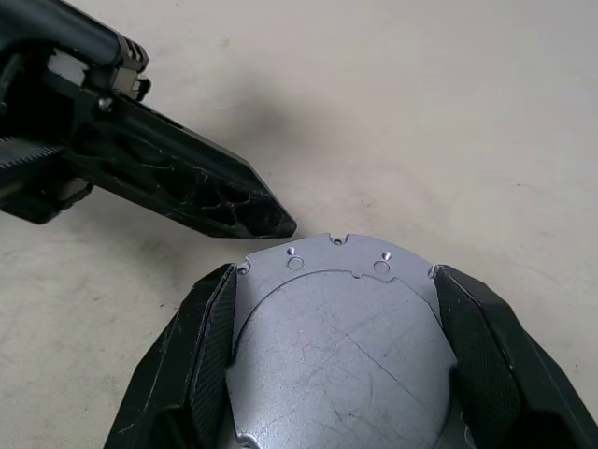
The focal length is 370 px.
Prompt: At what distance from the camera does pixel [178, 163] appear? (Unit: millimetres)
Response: About 105 millimetres.

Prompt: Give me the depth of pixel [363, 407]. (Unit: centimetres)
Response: About 7.8 centimetres.

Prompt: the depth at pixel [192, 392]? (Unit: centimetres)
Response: About 6.3 centimetres.

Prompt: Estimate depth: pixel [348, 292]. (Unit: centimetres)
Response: About 9.7 centimetres.

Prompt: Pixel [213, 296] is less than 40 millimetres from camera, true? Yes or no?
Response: No.

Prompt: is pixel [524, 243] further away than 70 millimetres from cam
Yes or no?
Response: Yes.

